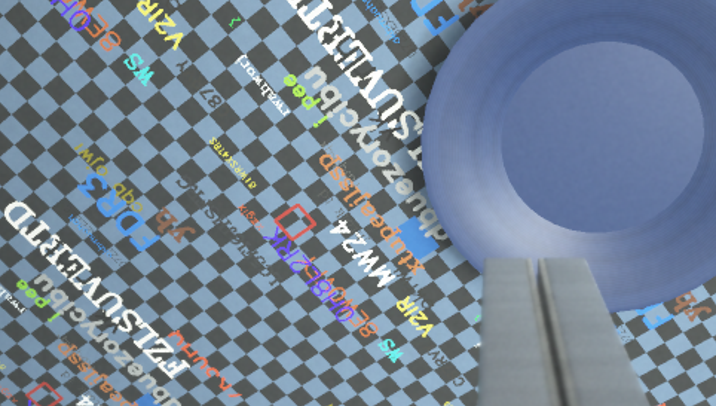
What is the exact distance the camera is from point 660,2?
279 mm

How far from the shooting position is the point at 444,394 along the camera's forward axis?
1.298ft

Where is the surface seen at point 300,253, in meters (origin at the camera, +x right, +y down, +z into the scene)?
(-0.028, 0.026, 0.374)

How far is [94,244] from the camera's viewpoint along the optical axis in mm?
392

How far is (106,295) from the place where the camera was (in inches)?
15.89

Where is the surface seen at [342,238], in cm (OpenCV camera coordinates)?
(-0.7, 1.8, 36.6)

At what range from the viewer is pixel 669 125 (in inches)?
12.15

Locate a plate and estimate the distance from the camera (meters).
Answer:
(612,128), 0.314 meters

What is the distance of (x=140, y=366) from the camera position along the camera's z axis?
420 millimetres

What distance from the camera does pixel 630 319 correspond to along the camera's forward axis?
35.7 centimetres

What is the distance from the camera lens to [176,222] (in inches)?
14.89
